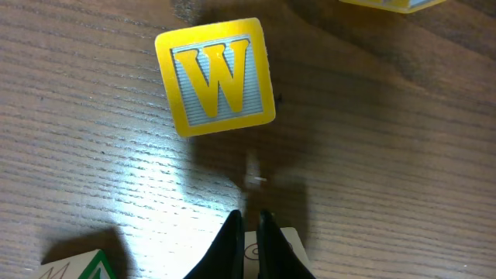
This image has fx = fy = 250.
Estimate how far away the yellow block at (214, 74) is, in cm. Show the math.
True size ~ 3.0 cm
Edges: (206, 24), (224, 130)
Size in the image = sqrt((224 - 206)**2 + (130 - 24)**2) = 108 px
Depth = focal length * true size / size in the image = 250 * 3.0 / 108 = 6.9 cm
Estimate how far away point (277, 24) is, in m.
0.096
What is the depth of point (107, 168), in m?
0.107
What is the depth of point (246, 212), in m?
0.115
